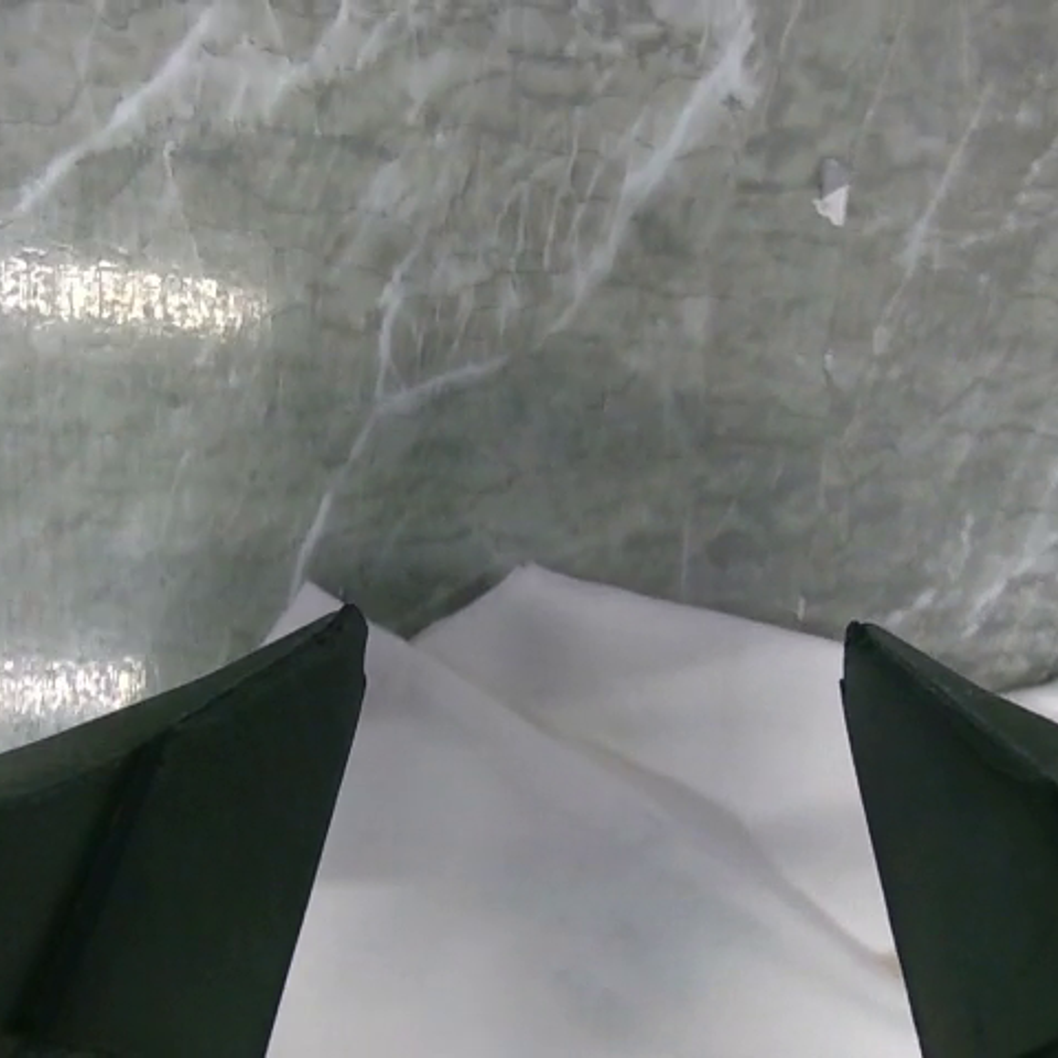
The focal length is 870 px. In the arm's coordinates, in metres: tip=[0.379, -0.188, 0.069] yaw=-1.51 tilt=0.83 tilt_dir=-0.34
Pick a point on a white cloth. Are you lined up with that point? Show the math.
White cloth: at (598, 849)
Spot straight below the gripper: (517, 580)
Offset right in the image ≈ 0.021 m
Offset up in the image ≈ -0.070 m
Image right, in the arm's axes = (cos(yaw), sin(yaw)) = (cos(-1.51), sin(-1.51)) = (0.061, -0.998)
Image up, in the arm's axes = (-sin(yaw), cos(yaw)) = (0.998, 0.061)
Move = offset right × image right + offset up × image up = 0.021 × (0.061, -0.998) + (-0.070) × (0.998, 0.061) = (-0.069, -0.025) m
New position = tip + move = (0.379, -0.188) + (-0.069, -0.025) = (0.310, -0.213) m
Distance to move = √((-0.069)² + (-0.025)²) = 0.073 m
Lined up (within 0.02 m)? 0.073 ≥ 0.02, so no
